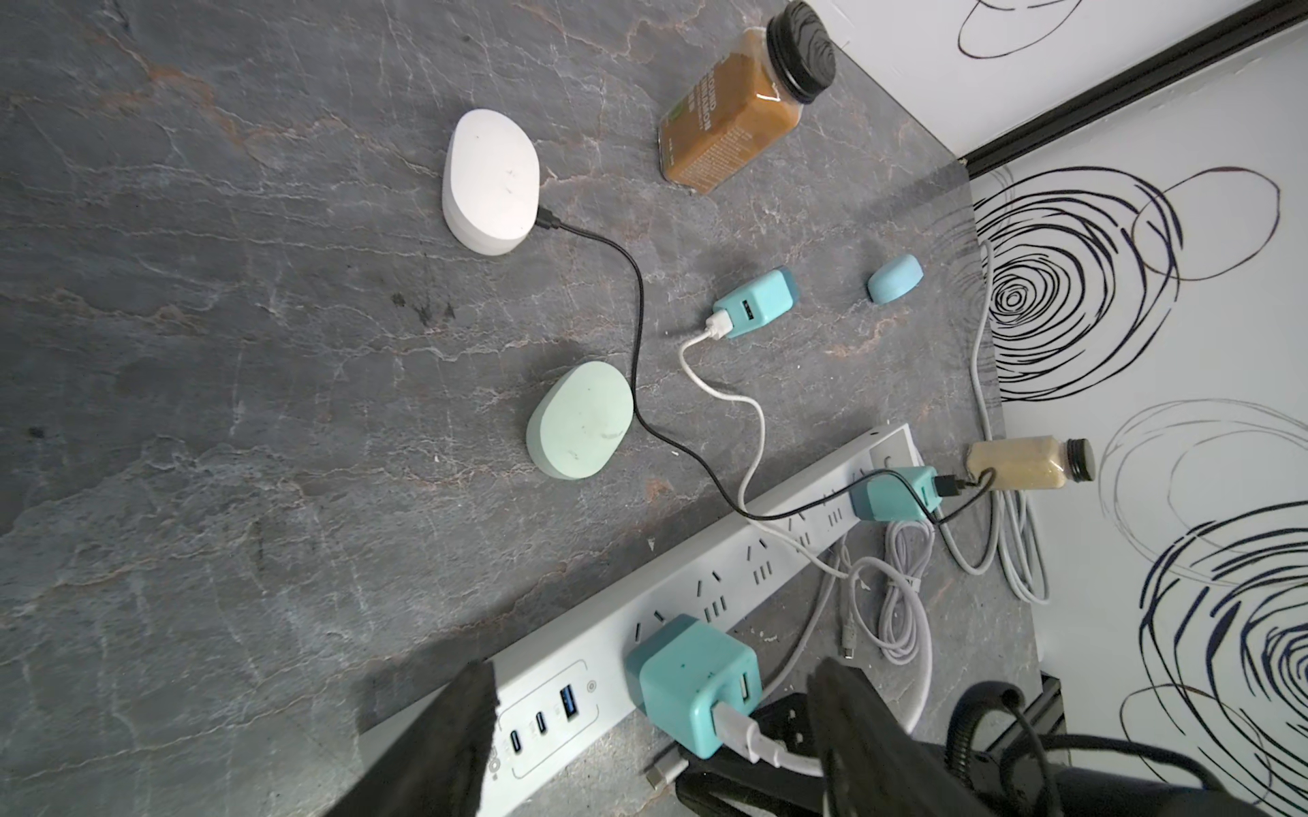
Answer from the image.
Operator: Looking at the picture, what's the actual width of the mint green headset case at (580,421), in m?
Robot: 0.042
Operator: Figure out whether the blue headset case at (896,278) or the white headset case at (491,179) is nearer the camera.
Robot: white headset case
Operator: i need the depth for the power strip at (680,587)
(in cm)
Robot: 23.2
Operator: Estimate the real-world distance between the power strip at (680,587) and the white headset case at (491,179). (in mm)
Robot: 203
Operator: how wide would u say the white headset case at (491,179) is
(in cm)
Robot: 4.2
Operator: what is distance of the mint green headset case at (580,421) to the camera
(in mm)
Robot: 215
